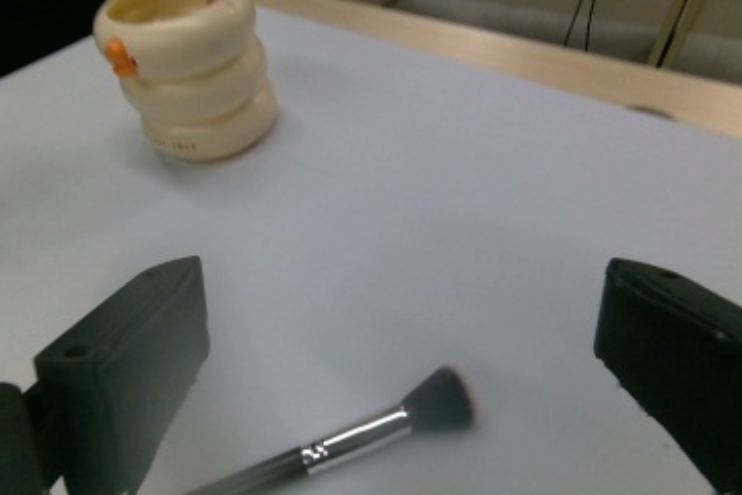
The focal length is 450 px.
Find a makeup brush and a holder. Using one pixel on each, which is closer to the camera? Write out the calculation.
Makeup brush: pixel (378, 427), depth ~ 18.6 cm
Holder: pixel (192, 79), depth ~ 27.7 cm
Comparison: 18.6 < 27.7
Closer to the camera: makeup brush
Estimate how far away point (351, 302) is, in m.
0.237
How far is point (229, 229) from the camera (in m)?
0.280
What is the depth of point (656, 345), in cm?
7.7
